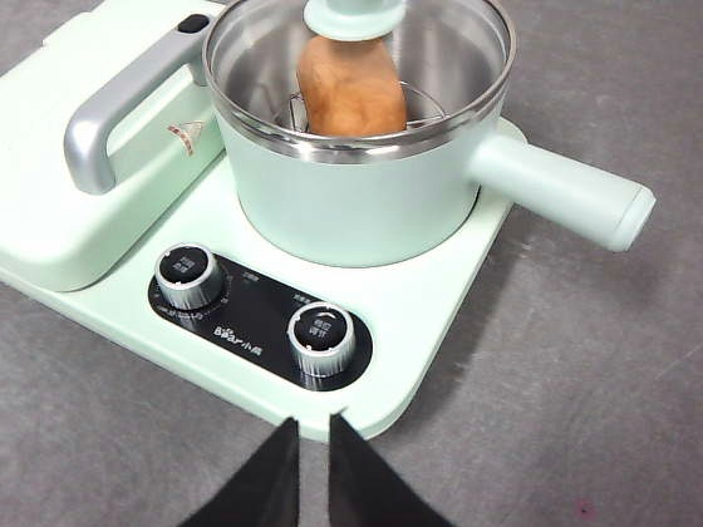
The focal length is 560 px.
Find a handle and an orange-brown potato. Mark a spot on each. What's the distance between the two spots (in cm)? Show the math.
Handle: at (600, 206), depth: about 25.6 cm
Orange-brown potato: at (353, 94), depth: about 28.8 cm
Offset across the image: about 12.5 cm
Depth offset = 28.8 - 25.6 = 3.2 cm
Total distance = sqrt(offset across the image^2 + depth offset^2) = sqrt(12.5^2 + 3.2^2) = 12.9 cm
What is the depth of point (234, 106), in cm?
26.7
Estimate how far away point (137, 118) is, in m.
0.346
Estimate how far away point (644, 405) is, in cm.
32.3
